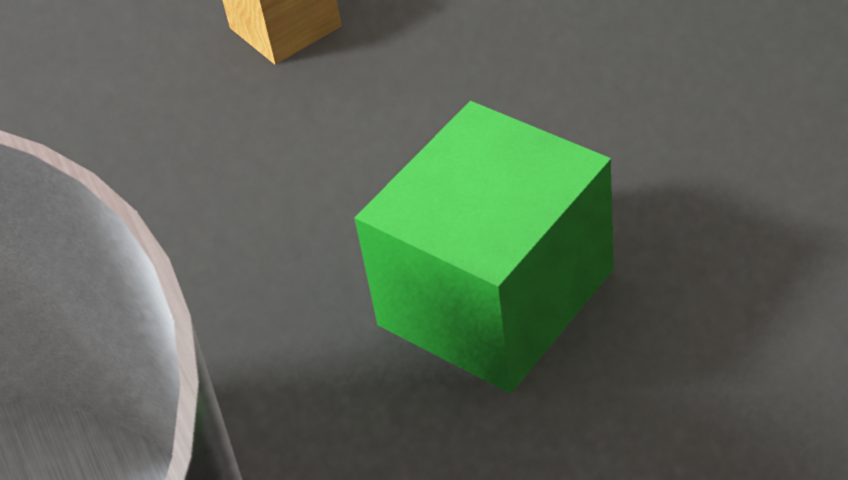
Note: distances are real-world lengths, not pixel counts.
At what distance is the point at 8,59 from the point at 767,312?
0.250 metres

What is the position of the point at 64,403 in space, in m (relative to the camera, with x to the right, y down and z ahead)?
(-0.087, 0.040, 0.356)

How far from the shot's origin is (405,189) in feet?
1.135

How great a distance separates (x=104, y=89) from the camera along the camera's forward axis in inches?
17.55

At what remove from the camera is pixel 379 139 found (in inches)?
16.41

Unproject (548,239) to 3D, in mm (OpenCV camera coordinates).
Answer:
(28, 0, 334)

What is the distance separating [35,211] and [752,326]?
171mm

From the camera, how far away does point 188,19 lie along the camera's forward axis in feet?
1.525

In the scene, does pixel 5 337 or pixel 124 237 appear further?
pixel 5 337

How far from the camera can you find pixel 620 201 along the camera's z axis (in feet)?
1.278

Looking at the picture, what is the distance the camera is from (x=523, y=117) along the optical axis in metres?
0.416

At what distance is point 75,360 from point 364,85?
0.135m

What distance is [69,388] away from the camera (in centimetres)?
35.0

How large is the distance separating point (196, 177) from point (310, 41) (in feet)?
0.205

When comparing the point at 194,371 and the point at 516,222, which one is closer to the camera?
the point at 194,371

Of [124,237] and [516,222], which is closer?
[124,237]

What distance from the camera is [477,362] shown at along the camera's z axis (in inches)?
13.80

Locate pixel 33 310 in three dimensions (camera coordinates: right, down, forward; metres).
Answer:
(-0.088, 0.016, 0.330)

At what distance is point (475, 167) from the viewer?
348mm

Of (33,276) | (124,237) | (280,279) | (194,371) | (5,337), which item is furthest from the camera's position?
(280,279)

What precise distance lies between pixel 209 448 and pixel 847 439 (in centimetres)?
15.7

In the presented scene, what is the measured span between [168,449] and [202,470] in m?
0.108

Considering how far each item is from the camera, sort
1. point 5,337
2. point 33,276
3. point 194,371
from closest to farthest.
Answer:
point 194,371
point 33,276
point 5,337
